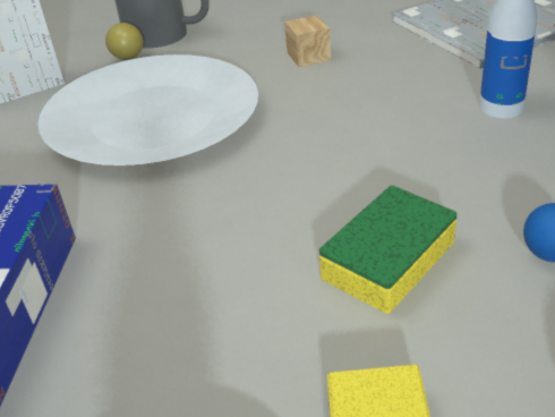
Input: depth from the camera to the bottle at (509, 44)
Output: 0.617 metres
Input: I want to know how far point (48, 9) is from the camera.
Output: 0.971 metres
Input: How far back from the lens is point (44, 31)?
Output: 0.751 metres
